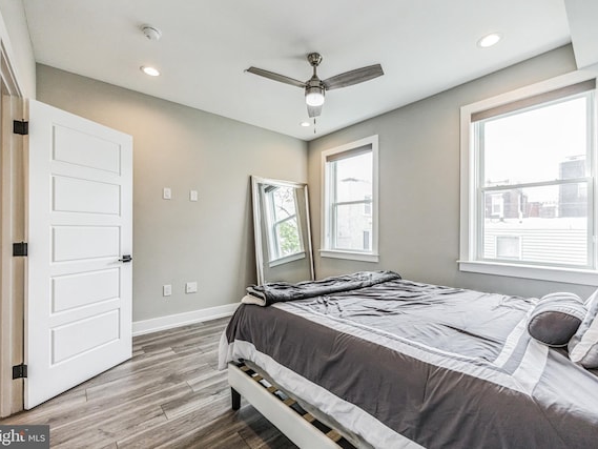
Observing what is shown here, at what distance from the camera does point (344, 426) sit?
122cm

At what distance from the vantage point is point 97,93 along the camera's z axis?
3.05 meters

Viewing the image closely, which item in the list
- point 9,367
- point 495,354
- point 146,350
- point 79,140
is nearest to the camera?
point 495,354

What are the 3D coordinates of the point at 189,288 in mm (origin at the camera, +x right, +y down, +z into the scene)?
(-1325, 784, 3637)

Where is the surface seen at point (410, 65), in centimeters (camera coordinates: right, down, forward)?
(102, -144, 260)

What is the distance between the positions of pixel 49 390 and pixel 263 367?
162 cm

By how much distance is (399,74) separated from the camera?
2.74 metres

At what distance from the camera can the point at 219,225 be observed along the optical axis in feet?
12.8

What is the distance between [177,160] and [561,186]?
3.88 metres

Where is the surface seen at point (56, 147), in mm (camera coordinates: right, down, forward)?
(-1779, -564, 2240)

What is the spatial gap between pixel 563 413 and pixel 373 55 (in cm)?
261

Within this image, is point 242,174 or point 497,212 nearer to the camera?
point 497,212

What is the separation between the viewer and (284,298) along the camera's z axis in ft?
6.16

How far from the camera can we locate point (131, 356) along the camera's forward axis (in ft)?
9.00

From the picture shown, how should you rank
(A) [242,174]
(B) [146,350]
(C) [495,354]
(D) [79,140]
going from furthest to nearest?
(A) [242,174]
(B) [146,350]
(D) [79,140]
(C) [495,354]

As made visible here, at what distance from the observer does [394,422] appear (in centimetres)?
104

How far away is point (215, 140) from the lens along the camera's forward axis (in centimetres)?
387

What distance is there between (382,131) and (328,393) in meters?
3.21

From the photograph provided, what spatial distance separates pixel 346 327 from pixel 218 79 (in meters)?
2.67

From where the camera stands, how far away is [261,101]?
3.41 m

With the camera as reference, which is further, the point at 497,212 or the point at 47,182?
the point at 497,212

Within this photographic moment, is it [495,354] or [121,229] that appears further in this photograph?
[121,229]

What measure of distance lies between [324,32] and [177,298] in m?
3.15
